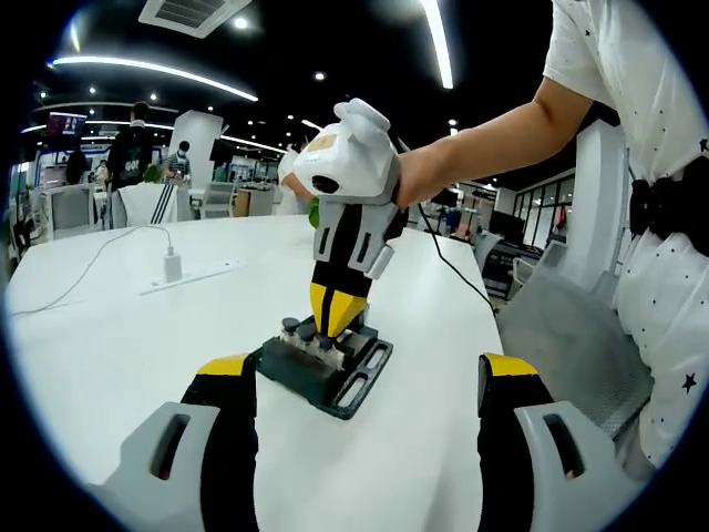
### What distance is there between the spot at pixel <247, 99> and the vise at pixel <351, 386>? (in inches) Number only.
231.4

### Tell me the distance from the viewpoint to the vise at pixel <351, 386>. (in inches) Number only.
9.2

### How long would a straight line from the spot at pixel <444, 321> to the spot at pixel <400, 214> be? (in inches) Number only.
12.1

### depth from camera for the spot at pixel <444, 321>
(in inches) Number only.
16.9

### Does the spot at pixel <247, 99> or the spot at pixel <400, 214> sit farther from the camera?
spot at pixel <247, 99>

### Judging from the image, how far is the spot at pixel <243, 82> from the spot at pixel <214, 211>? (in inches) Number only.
110.0

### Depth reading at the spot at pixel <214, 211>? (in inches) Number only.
109.7

